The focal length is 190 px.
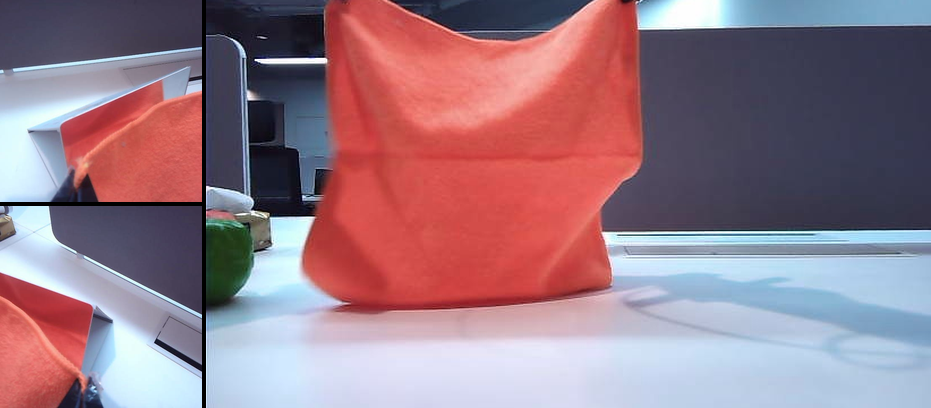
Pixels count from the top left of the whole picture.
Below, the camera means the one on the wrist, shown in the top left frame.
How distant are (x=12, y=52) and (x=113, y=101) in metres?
0.356

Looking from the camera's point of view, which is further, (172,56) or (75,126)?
(172,56)

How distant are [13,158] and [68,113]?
0.483 feet

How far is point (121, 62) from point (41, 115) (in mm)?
307

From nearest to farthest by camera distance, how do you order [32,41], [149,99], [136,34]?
[149,99], [32,41], [136,34]

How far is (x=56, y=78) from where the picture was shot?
521 millimetres

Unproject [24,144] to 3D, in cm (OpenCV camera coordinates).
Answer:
(-15.3, 8.7, 38.3)

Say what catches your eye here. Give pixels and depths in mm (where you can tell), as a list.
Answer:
- grey-brown partition (85, 29): 473 mm
- thin frameless mirror (114, 116)

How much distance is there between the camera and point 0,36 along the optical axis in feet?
1.353

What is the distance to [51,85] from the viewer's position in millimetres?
501

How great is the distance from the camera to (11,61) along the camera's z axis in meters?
0.470

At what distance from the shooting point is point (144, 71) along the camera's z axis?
0.593m

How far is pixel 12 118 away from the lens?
0.417 meters

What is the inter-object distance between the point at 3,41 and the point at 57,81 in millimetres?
156

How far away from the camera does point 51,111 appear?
447mm

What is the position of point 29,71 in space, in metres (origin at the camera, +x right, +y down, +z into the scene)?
(-0.195, -0.080, 0.521)

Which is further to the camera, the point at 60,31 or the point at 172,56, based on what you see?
the point at 172,56

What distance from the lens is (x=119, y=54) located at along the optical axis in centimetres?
58.5
